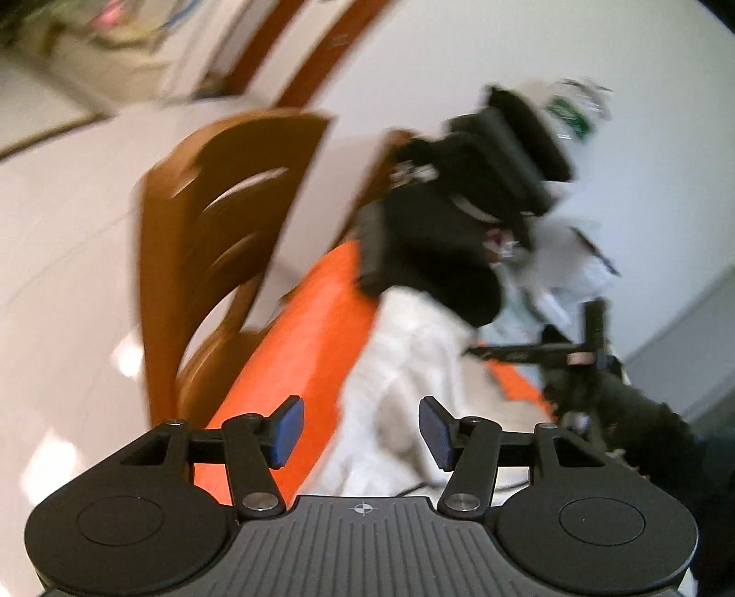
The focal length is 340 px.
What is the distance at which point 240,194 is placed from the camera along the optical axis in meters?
0.43

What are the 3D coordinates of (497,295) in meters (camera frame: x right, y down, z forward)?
(0.179, -0.036, 0.437)

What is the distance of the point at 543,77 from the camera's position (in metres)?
0.87

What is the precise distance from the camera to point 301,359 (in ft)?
1.07

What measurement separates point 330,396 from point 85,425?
840 mm

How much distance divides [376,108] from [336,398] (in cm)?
112.4

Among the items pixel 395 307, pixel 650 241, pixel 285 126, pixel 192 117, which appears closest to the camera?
pixel 395 307

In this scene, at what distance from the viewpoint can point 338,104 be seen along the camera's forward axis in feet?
3.54

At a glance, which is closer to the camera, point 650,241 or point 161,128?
point 650,241

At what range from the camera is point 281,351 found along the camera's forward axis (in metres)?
0.32

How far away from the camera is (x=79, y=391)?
2.372ft

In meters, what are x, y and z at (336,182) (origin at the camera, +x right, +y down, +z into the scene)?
(-0.105, -0.543, 1.264)

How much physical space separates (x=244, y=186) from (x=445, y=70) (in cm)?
95.6

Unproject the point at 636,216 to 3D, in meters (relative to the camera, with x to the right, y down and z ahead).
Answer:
(1.145, -0.440, 1.061)

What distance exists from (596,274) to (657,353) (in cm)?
95.8

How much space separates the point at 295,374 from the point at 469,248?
0.847 feet

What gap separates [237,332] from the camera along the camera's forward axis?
28.82 inches

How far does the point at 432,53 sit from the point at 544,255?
81.0 cm

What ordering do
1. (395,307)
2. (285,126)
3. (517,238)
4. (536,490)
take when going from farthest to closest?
1. (517,238)
2. (285,126)
3. (395,307)
4. (536,490)

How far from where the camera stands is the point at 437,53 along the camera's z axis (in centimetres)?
91.0

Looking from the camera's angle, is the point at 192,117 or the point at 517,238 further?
the point at 192,117

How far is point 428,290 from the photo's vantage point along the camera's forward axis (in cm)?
44.7

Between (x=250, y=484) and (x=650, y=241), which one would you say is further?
(x=650, y=241)
